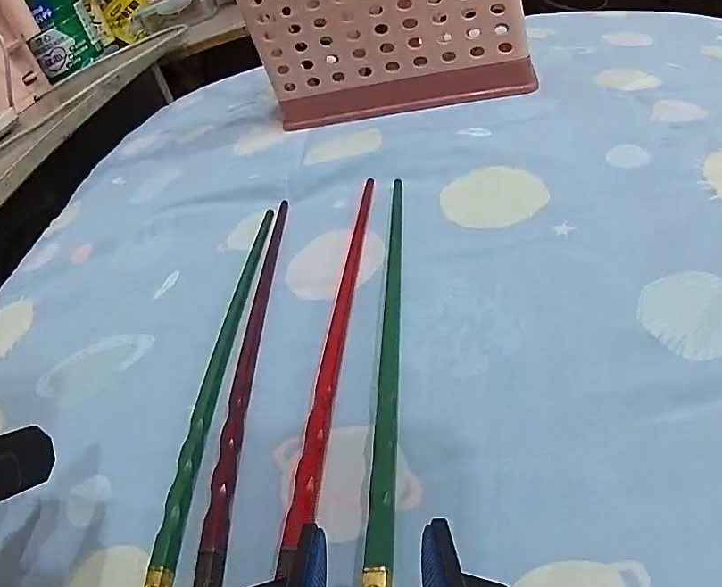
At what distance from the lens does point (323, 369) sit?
0.201 meters

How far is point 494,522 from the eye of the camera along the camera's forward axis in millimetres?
142

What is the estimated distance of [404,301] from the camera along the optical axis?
8.67 inches

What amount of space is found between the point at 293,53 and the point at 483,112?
0.137 m

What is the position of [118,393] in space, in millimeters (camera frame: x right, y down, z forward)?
(-111, 42, 232)

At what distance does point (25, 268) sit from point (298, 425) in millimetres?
319

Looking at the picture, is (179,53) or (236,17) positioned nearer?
(179,53)

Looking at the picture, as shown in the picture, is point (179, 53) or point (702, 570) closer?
point (702, 570)

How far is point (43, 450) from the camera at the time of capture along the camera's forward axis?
0.507 ft

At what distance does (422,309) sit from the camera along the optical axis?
214mm

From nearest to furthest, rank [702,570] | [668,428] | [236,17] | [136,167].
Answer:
1. [702,570]
2. [668,428]
3. [136,167]
4. [236,17]

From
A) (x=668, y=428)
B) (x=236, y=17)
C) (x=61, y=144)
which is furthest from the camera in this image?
(x=236, y=17)

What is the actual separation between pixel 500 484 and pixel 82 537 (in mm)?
155

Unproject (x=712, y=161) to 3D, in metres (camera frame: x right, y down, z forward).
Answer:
(0.180, -0.079, 0.243)

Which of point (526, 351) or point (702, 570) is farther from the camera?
point (526, 351)

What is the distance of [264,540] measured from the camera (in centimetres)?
15.7

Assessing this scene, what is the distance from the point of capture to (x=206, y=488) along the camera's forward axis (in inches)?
7.01

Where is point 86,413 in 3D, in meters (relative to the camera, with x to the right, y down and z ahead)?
(-0.127, 0.050, 0.229)

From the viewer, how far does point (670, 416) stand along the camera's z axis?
5.87 inches

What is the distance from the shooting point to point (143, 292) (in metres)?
0.287

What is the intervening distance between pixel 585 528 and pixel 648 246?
0.127m

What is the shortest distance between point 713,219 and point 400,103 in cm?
22.6

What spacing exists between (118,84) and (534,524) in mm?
604
